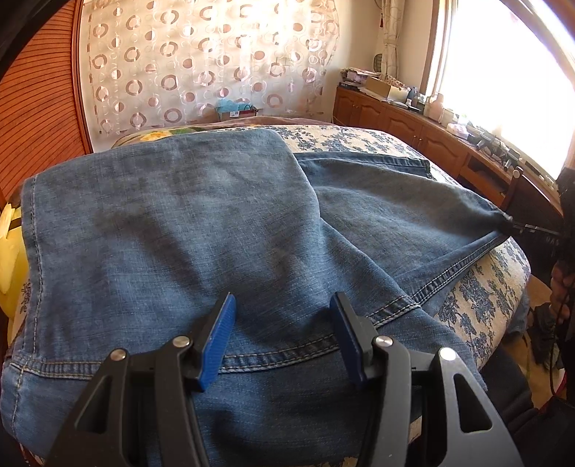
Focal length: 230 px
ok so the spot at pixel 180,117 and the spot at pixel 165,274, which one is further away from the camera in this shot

spot at pixel 180,117

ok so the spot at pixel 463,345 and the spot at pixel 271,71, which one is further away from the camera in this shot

spot at pixel 271,71

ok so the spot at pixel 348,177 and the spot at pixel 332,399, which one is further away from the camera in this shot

spot at pixel 348,177

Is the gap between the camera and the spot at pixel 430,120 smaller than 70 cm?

No

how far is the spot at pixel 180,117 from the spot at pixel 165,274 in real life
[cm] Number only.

202.8

